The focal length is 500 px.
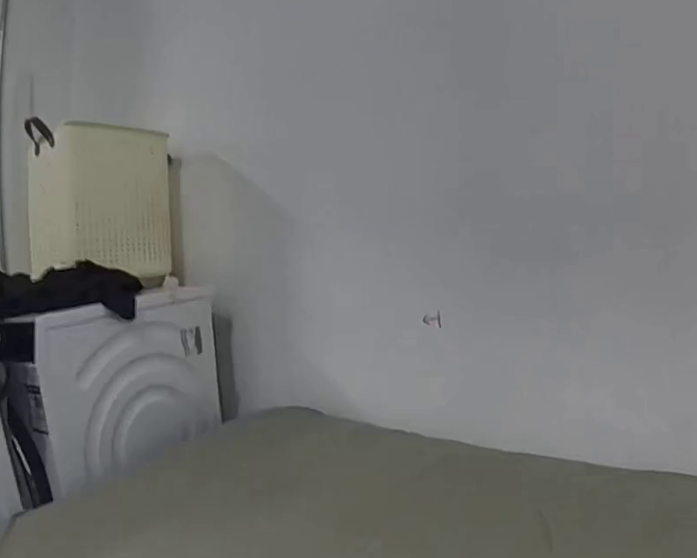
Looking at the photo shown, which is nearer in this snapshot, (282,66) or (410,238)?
(410,238)

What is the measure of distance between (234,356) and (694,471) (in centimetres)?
130.4

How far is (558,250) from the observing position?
1.06 meters

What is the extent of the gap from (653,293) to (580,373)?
24.2 cm

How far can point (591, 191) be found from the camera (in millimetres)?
1021

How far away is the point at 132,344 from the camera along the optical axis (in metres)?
1.10

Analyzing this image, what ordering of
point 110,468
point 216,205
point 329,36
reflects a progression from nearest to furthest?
point 110,468 < point 329,36 < point 216,205

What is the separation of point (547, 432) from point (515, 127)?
27.48 inches

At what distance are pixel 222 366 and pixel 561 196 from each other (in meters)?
1.09

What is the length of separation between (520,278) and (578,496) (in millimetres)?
496

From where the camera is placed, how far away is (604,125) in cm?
99.9

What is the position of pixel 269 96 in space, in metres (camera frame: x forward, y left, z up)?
(1.399, 0.213, 0.534)

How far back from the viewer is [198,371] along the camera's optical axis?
1.30 metres

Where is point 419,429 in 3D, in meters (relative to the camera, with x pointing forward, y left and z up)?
(1.215, -0.185, -0.374)

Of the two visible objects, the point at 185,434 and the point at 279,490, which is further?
the point at 185,434

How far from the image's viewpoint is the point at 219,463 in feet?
3.05

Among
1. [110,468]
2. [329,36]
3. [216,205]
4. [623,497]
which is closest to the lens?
[623,497]

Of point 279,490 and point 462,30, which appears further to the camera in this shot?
point 462,30

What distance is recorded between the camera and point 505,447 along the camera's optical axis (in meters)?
1.11

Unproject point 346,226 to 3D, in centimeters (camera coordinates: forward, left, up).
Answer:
(130.4, 0.3, 13.6)

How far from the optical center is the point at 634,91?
963 millimetres

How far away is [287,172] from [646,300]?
0.95 meters

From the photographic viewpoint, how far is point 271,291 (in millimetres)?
1426
